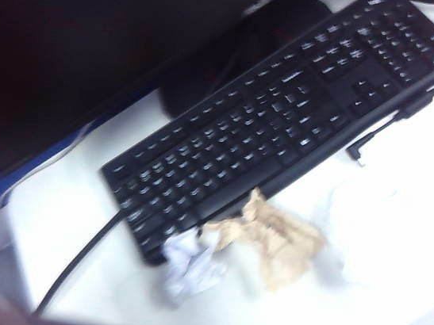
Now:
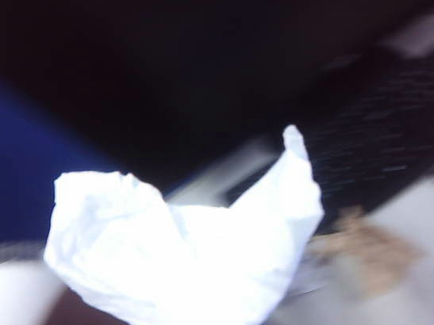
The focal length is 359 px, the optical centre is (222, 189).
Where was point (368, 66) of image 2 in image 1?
[267, 11]
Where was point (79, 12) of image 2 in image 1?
out of view
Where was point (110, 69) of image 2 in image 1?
out of view
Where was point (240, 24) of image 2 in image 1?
out of view
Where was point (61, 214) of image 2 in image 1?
moved
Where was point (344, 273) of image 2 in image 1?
[238, 264]
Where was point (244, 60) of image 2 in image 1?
out of view
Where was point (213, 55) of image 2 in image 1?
out of view
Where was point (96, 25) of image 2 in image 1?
out of view
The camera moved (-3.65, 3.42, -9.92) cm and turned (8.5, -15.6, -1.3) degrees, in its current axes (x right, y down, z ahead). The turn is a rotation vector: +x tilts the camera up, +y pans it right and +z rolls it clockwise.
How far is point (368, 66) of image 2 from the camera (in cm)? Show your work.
Match in image 1: (267, 11)
Lens distortion: small
With the camera's turn undone = (267, 11) rotated by (-8.5, 15.6, 1.3) degrees = (370, 65)
Shift in x = 370 - 368 = 2 px, too small to triangulate
Estimated depth: about 55.8 cm
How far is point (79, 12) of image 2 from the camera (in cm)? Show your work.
Match in image 1: out of view, so can't triangulate
Estimated depth: about 29.9 cm
